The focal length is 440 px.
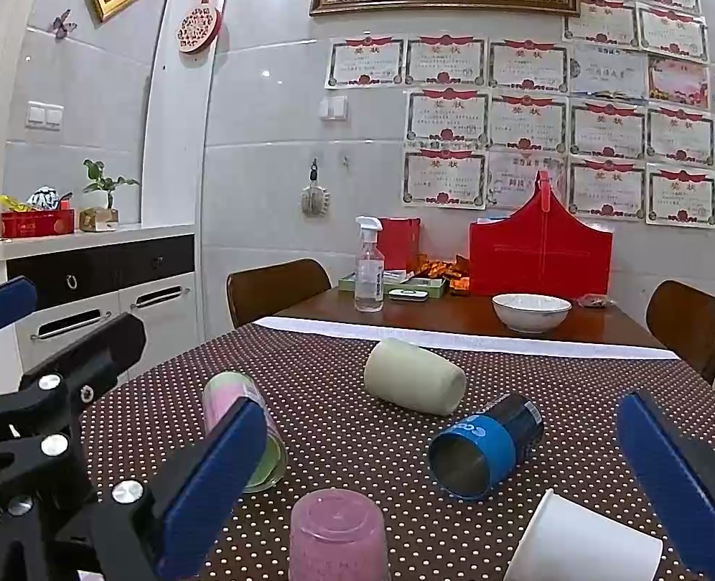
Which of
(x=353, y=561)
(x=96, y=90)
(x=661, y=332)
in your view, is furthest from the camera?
(x=96, y=90)

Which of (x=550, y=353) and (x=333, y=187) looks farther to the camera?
(x=333, y=187)

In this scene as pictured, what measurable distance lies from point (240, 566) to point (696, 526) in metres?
0.299

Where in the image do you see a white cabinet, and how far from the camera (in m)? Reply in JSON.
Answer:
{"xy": [101, 289], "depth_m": 1.260}

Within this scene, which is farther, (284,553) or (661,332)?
(661,332)

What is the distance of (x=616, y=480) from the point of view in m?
0.344

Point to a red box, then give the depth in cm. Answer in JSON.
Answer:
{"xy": [540, 253], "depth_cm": 115.7}

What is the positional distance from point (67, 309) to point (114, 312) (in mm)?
206

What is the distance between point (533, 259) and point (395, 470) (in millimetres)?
931

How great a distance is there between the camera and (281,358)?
69.8 cm

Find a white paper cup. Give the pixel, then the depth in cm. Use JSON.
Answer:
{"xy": [582, 551], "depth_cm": 20.5}

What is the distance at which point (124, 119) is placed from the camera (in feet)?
5.245

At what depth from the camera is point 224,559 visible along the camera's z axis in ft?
0.898

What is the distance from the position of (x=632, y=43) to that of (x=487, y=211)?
80.0 cm

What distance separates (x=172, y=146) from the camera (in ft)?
5.554

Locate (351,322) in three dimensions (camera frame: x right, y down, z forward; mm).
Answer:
(-13, 66, 939)

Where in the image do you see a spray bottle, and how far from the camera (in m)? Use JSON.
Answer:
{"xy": [368, 273], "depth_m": 1.029}

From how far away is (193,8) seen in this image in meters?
1.534

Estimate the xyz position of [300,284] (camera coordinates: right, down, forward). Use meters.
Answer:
(-0.162, -0.018, 1.254)

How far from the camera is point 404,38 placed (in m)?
1.363

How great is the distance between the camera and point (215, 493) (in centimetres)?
8.9

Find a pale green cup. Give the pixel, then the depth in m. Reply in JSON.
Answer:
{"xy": [413, 378], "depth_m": 0.501}

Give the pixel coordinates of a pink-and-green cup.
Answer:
(223, 396)
